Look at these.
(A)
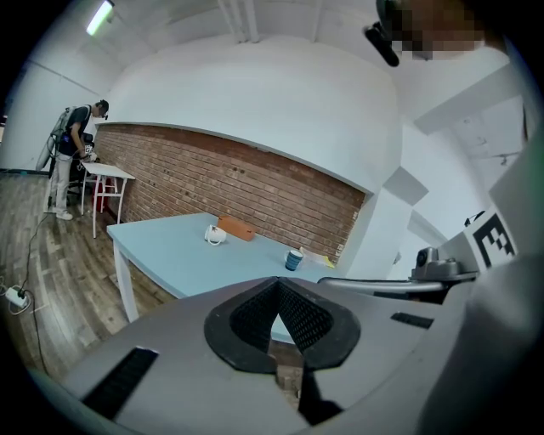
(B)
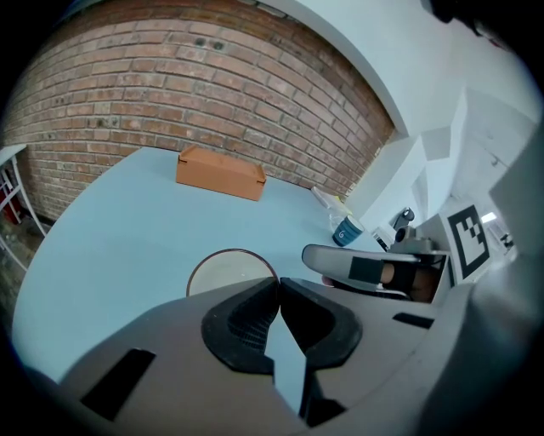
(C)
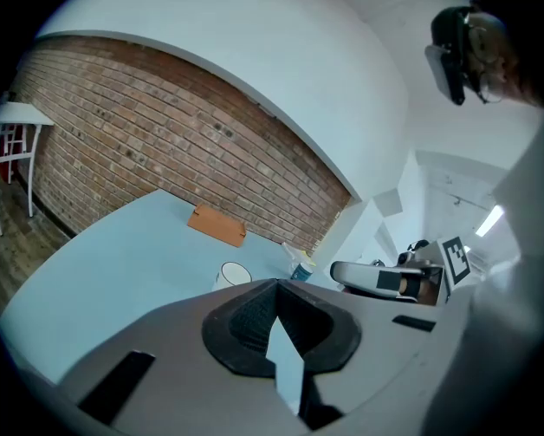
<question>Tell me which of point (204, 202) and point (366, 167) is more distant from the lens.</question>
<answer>point (366, 167)</answer>
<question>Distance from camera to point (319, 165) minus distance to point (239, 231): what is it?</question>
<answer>around 29.6 cm</answer>
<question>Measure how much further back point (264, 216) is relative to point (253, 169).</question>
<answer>around 12.9 cm</answer>
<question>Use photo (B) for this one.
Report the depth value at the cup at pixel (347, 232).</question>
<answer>around 36.8 cm</answer>
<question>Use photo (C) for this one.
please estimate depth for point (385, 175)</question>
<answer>around 85.2 cm</answer>
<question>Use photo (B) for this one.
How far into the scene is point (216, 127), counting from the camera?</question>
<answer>around 41.5 cm</answer>
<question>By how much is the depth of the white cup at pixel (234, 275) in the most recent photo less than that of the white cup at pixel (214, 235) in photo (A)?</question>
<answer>28.8 cm</answer>
